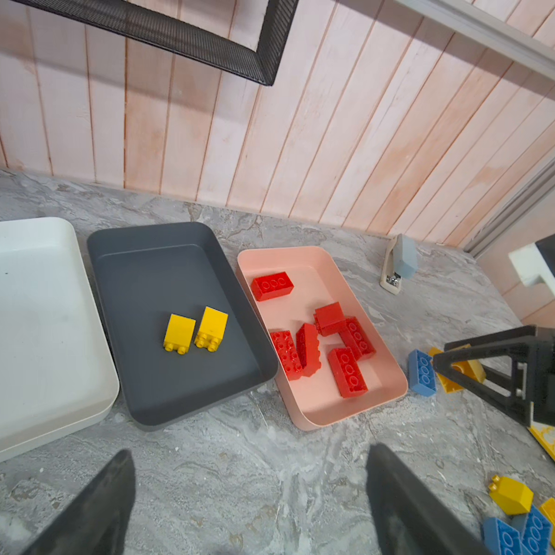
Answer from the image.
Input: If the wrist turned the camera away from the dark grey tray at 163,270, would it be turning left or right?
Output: right
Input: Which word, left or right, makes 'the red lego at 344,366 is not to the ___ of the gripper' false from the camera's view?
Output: right
